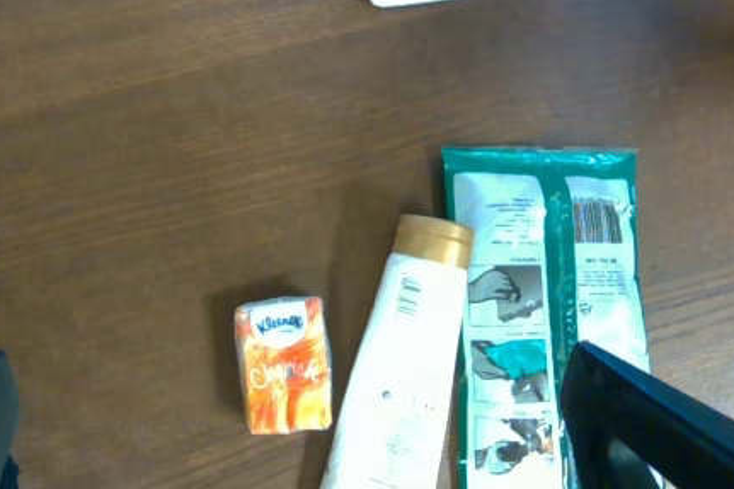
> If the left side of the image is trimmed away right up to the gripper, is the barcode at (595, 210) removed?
no
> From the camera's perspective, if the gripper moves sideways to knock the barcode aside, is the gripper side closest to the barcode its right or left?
right
